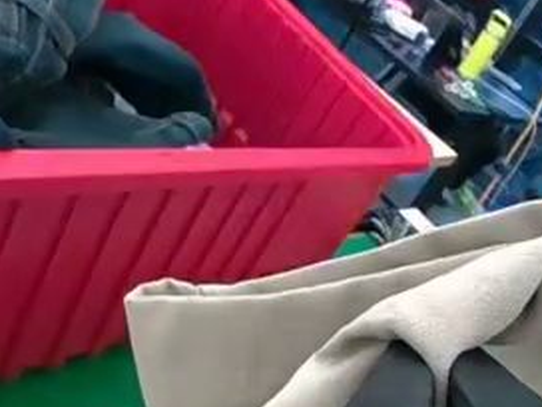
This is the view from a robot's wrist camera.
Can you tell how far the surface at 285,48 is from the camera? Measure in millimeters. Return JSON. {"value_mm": 692}
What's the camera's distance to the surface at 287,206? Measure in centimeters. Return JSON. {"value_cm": 49.4}
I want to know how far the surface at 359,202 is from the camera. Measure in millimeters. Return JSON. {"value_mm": 571}
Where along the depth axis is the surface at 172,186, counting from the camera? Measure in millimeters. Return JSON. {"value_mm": 369}
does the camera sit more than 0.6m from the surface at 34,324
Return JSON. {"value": false}
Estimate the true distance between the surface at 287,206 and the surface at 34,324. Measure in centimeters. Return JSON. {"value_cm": 19.2}
